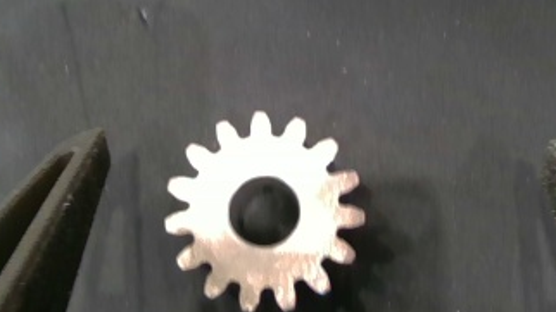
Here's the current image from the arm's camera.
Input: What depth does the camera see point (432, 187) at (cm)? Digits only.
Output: 14.3
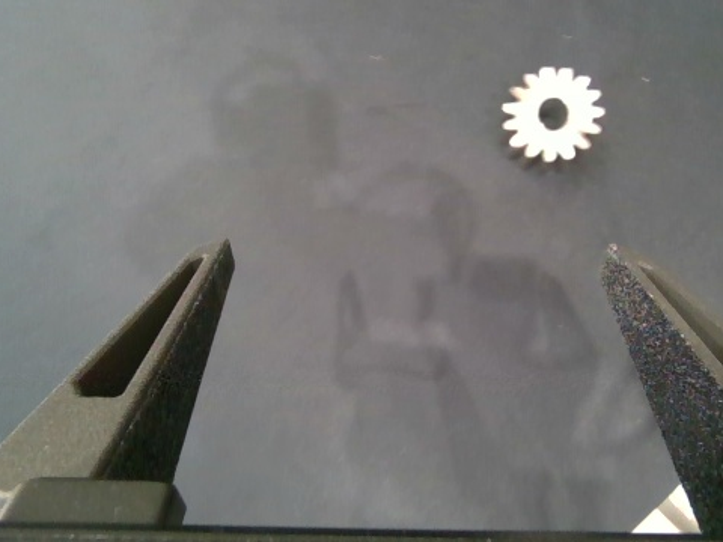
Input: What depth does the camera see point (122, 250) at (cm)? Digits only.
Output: 27.3
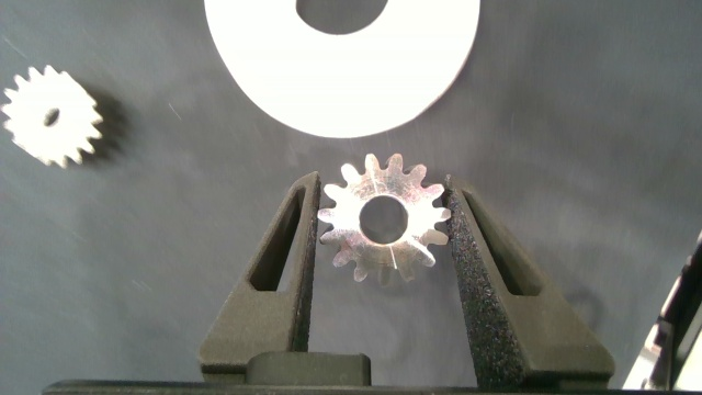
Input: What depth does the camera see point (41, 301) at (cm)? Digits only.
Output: 19.7
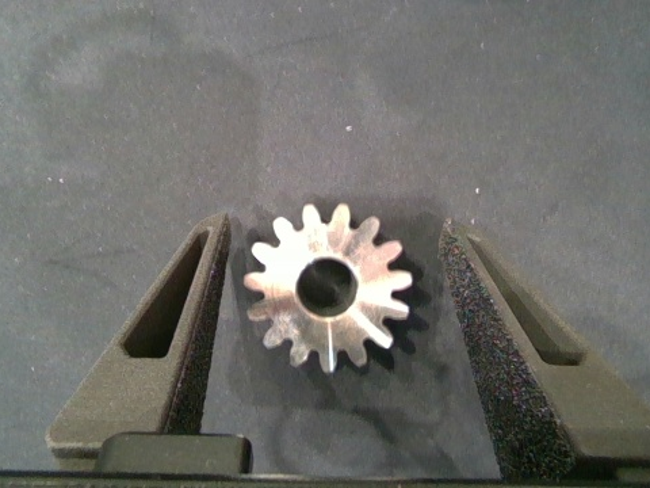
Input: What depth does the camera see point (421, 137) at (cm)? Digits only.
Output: 13.7
